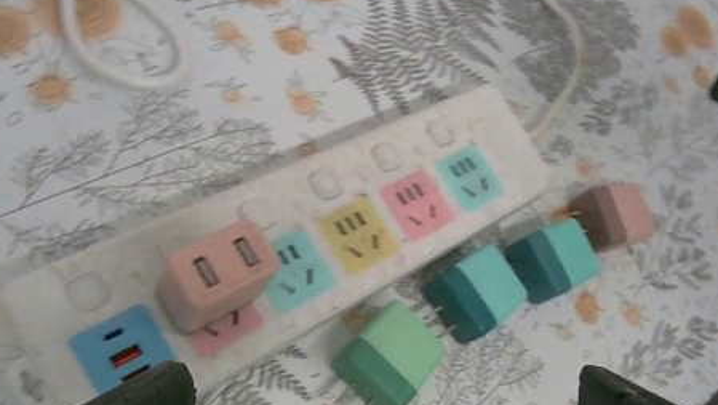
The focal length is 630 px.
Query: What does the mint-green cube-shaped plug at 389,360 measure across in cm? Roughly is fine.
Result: 5 cm
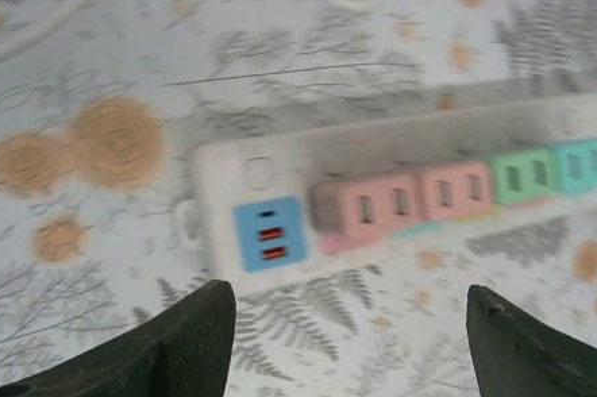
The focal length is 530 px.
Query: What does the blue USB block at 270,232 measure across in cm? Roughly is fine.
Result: 3 cm
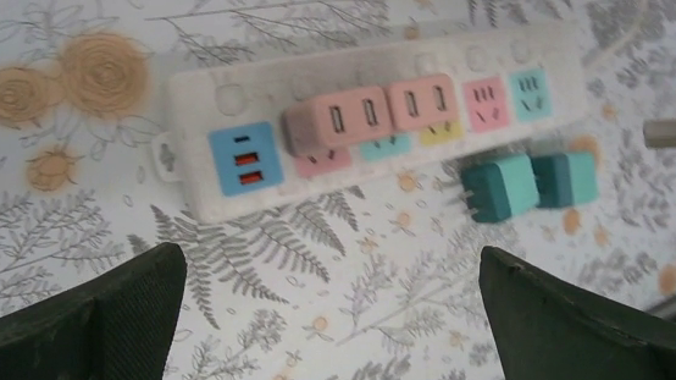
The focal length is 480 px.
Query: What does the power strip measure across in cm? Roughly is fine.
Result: 8 cm
